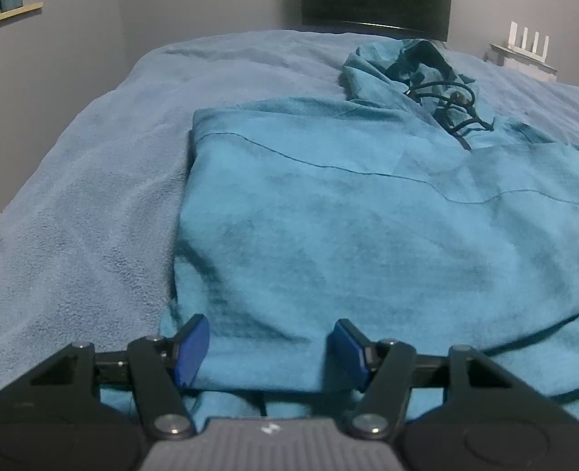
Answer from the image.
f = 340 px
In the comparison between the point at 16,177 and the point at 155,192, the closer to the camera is the point at 155,192.
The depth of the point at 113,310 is 189 mm.
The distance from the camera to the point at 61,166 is 328 mm.
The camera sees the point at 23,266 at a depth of 209 mm.
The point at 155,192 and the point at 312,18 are 1747 mm apart.
